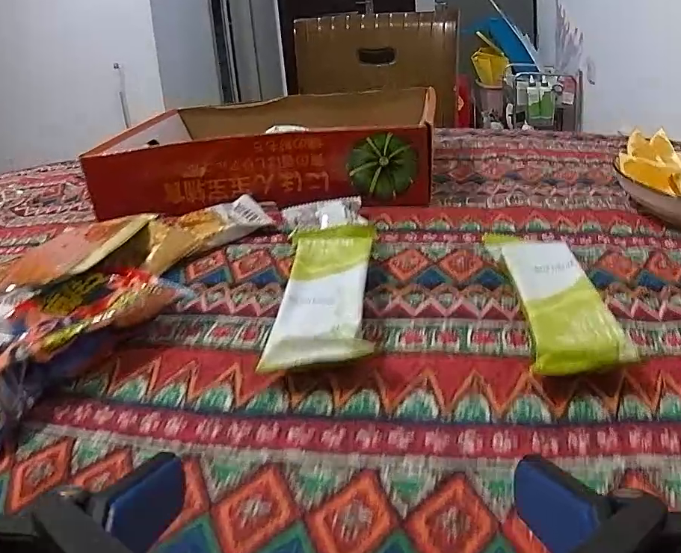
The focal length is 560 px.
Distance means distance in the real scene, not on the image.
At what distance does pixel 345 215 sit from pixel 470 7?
2848 mm

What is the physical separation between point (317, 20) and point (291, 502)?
1276 mm

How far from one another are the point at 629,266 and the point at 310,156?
0.26 metres

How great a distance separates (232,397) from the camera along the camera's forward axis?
0.829ft

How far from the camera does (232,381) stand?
0.26m

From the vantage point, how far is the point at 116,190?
492 millimetres

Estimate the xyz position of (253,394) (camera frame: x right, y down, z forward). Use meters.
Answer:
(-0.041, 0.055, 0.254)

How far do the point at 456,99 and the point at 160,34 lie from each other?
2114mm

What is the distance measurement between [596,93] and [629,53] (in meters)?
0.38

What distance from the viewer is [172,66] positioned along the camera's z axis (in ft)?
9.39

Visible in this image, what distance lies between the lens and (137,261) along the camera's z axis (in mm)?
375

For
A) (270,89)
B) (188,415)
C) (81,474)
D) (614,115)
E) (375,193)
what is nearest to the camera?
(81,474)

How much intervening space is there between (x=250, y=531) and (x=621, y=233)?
0.34 metres

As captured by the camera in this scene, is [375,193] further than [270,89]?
No

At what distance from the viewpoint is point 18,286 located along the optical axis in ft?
0.96

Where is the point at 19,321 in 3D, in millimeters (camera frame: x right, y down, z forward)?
(-175, 21, 267)

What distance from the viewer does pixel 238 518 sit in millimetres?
187

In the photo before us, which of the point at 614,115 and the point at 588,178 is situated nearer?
the point at 588,178

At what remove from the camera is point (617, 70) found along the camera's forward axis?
55.95 inches

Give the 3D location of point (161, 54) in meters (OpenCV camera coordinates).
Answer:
(-0.957, -1.204, 2.718)

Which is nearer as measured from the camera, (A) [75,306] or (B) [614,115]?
(A) [75,306]

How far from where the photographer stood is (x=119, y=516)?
0.09 m

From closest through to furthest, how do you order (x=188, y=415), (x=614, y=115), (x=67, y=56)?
(x=188, y=415), (x=614, y=115), (x=67, y=56)
